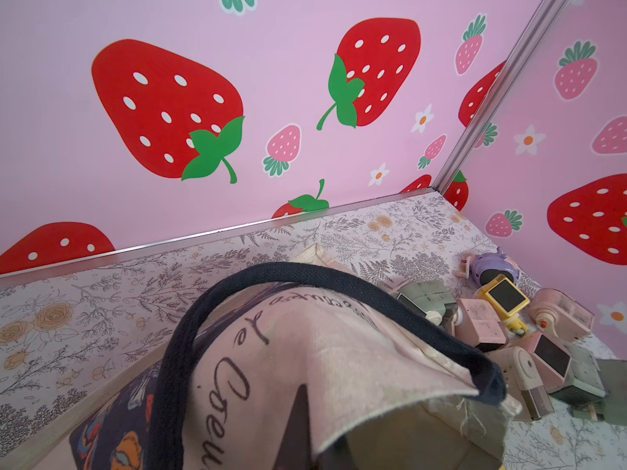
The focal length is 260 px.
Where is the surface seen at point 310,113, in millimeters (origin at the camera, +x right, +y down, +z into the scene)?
(-4, -192, 452)

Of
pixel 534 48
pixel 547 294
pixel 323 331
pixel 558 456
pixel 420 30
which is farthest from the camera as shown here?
pixel 534 48

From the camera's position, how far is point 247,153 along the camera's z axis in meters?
0.447

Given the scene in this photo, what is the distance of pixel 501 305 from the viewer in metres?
0.430

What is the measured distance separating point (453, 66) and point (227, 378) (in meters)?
0.643

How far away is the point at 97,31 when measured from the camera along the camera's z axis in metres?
0.282

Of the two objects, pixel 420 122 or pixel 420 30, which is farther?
pixel 420 122

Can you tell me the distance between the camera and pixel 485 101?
2.092 ft

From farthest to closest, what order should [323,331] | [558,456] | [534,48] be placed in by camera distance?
[534,48] > [558,456] > [323,331]

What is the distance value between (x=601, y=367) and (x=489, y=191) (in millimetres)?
429

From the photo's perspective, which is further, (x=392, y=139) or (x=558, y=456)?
(x=392, y=139)

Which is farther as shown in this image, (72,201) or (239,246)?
(239,246)

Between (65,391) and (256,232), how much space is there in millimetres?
330

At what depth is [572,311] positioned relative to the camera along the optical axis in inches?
18.21

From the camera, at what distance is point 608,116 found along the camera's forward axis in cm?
48.8

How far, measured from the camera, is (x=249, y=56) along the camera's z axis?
0.360m

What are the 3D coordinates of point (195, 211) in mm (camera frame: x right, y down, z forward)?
(-207, -38, 470)

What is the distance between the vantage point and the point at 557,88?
54.1 cm

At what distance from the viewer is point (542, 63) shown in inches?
21.78

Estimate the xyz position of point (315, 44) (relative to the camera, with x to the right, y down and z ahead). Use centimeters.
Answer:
(0.3, -25.5, 38.7)

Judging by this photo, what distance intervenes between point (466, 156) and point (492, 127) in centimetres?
8.4

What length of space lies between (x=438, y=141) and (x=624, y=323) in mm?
527

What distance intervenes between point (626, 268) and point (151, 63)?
867 millimetres
